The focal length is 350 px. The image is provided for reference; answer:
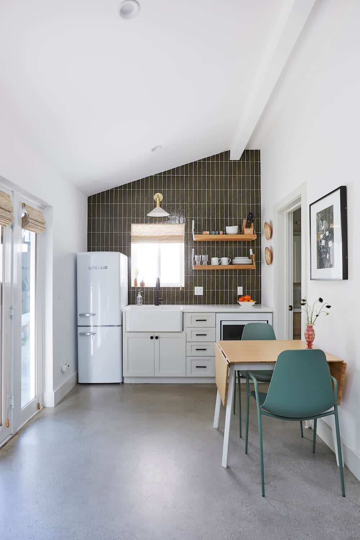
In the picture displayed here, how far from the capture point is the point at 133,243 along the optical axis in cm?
487

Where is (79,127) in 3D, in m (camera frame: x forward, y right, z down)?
(2.94, -0.85, -1.21)

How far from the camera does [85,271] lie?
410cm

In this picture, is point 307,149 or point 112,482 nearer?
point 112,482

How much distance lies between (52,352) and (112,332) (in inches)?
32.7

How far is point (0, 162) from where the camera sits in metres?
2.42

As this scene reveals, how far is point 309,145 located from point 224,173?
198 cm

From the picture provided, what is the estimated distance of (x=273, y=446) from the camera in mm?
2561

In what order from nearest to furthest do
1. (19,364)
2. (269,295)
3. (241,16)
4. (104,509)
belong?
(104,509) < (241,16) < (19,364) < (269,295)

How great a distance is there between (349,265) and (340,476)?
1.27 metres

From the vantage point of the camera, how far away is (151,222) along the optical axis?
4.85m

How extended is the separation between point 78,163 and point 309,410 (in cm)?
306

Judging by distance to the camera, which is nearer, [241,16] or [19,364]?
[241,16]

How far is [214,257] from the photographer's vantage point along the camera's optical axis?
482 cm

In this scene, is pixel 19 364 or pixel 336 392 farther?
pixel 19 364

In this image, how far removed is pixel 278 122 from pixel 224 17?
1871 mm

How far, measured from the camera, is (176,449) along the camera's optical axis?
2.52 m

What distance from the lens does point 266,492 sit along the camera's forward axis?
2.00 meters

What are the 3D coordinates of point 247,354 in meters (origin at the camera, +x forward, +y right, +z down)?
(2.42, 0.47, 0.59)

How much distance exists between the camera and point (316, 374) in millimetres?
1971

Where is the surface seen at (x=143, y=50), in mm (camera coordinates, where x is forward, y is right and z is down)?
(2256, -240, -1429)

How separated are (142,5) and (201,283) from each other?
3379 mm

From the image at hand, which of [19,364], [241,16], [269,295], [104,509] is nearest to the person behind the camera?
[104,509]
